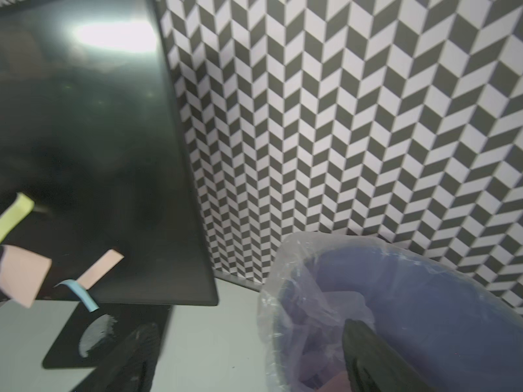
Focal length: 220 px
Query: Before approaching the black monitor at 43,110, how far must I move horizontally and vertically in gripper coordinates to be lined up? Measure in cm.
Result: 20.7 centimeters to the left, 6.7 centimeters up
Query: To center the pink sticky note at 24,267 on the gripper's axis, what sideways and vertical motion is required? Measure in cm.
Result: 32.9 centimeters to the left, 14.5 centimeters down
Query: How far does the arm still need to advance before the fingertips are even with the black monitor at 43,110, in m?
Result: 0.188 meters
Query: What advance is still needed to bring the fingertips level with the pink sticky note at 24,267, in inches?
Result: 7.8 inches
